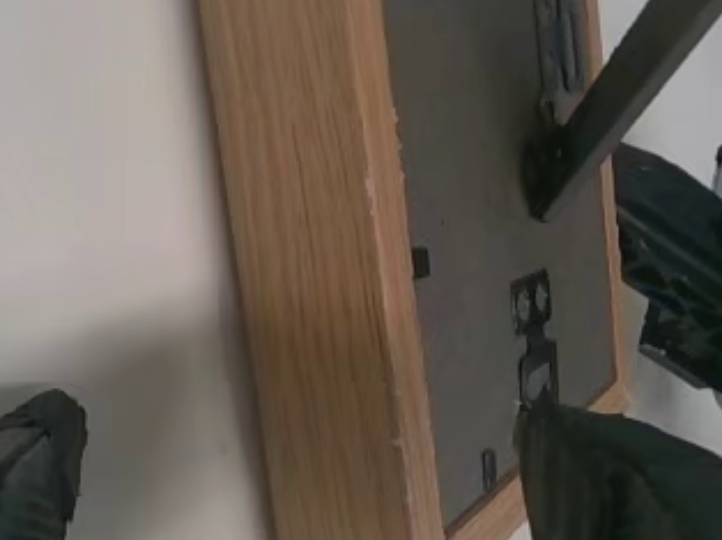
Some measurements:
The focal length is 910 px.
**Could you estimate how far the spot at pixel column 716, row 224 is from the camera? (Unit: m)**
I'd say 0.267 m.

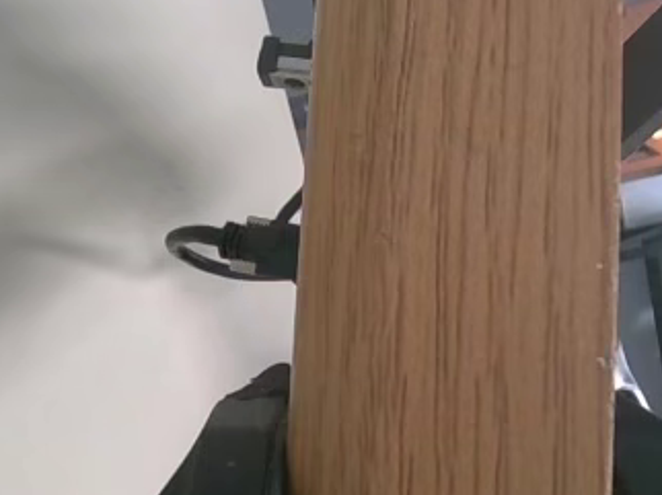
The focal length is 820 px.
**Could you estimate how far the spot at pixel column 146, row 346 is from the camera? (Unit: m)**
I'd say 0.318 m.

